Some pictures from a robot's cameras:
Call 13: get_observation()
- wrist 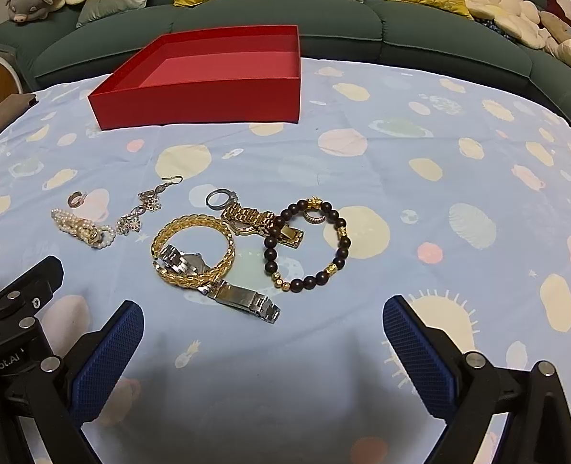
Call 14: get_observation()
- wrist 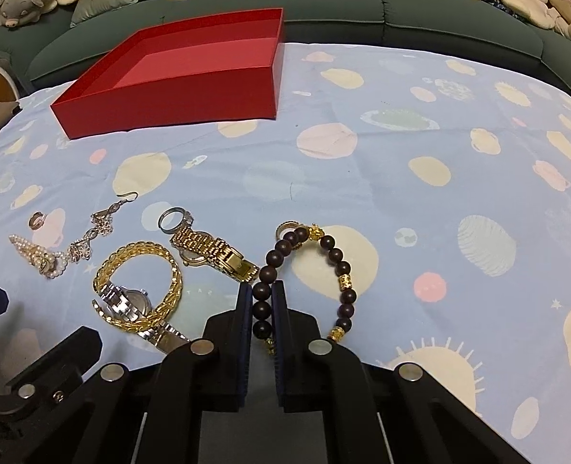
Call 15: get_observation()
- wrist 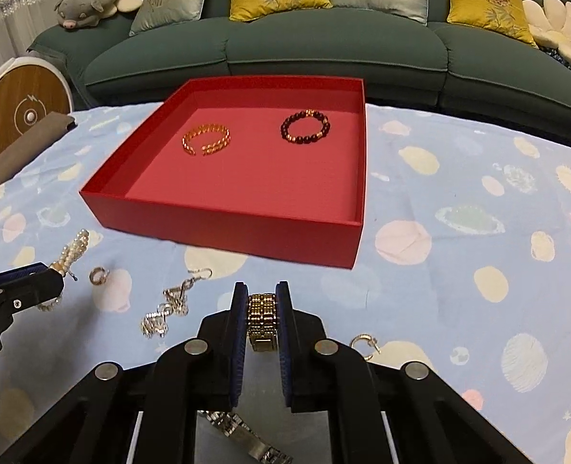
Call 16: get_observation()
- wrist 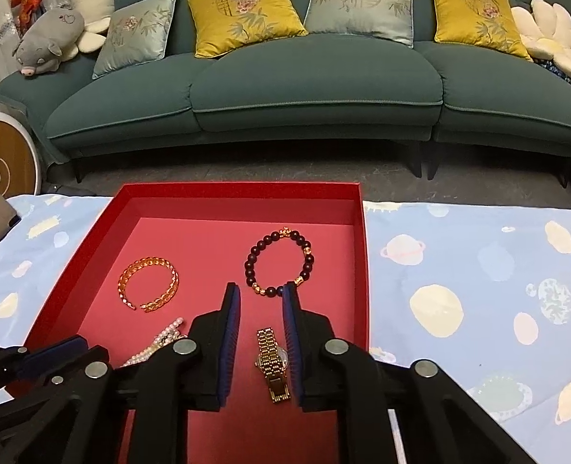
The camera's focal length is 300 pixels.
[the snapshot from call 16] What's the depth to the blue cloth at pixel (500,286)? 8.2 in.
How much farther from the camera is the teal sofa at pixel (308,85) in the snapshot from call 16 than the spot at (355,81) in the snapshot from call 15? 14.4 in.
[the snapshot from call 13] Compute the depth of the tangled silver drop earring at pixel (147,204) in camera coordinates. 8.7 in.
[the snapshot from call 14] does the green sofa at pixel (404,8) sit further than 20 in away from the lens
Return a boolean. True
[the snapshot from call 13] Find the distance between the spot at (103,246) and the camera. 7.6 in.
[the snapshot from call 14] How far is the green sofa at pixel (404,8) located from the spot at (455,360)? 38.0 in.
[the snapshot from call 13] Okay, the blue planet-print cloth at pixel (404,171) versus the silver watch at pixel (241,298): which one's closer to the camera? The silver watch.
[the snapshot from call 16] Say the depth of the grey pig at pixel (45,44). 27.7 in.
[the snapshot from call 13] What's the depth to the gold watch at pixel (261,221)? 7.9 in.
